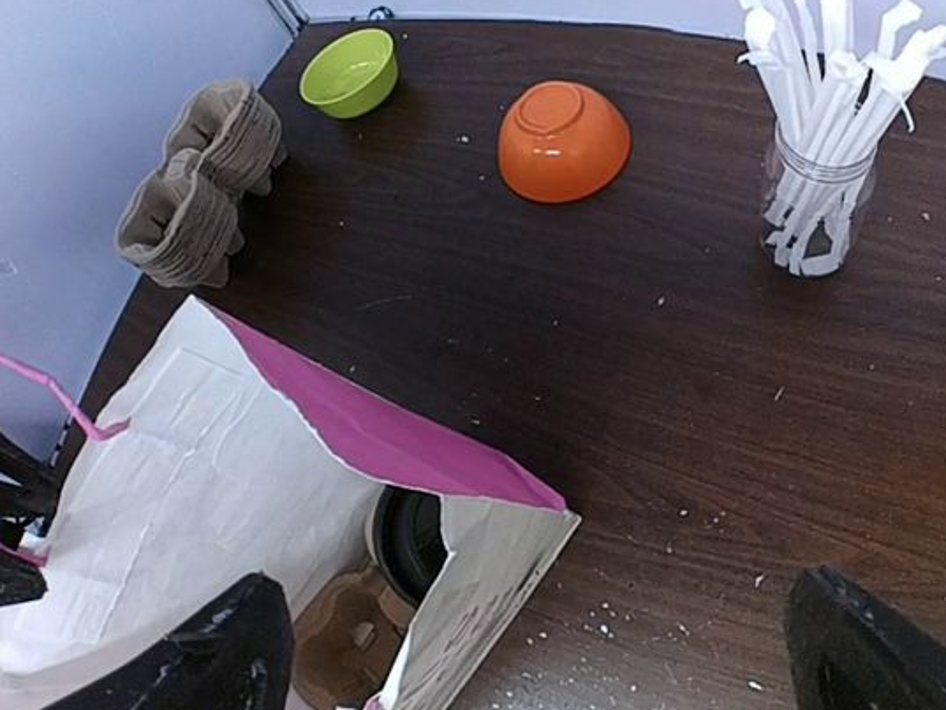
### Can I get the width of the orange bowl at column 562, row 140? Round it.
4 in

